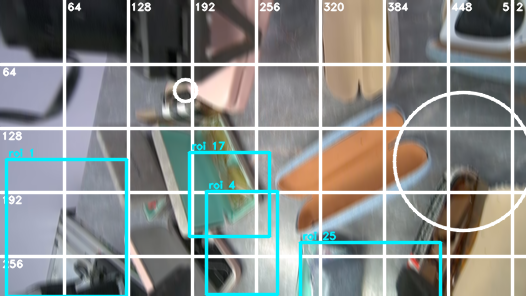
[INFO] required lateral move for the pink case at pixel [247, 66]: Left
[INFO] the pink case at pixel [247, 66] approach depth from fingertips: 5.5 inches
